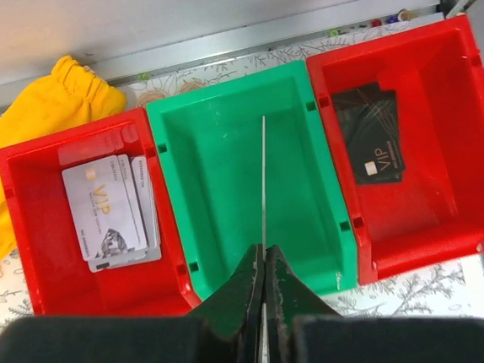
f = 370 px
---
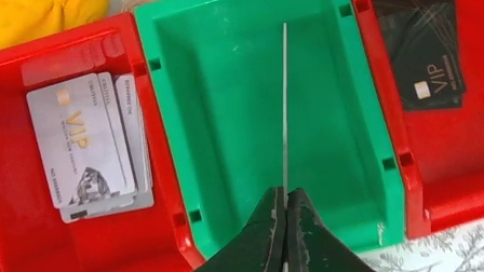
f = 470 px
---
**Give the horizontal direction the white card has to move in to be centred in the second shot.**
right

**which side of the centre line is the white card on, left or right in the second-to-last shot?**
left

